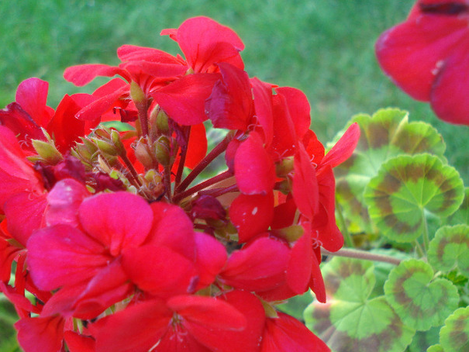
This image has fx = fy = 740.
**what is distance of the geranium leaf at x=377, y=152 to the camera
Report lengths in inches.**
Close to 11.5 in.

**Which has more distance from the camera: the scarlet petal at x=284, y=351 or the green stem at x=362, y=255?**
I'd go with the green stem.

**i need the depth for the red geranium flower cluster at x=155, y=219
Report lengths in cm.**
It's 17.8 cm away.

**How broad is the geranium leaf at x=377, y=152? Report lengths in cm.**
Maybe 4.3 cm.

